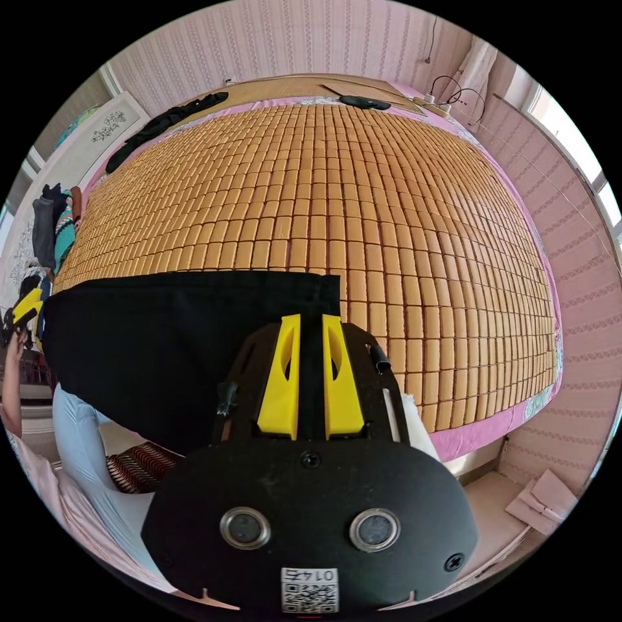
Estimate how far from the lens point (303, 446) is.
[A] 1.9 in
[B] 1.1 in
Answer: A
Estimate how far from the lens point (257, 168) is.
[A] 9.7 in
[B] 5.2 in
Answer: A
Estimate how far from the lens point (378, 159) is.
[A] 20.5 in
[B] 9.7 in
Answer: B
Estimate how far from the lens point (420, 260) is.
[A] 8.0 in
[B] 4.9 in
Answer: A
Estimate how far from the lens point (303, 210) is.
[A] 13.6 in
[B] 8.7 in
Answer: B
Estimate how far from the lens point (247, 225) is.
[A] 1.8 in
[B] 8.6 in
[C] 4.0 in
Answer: B
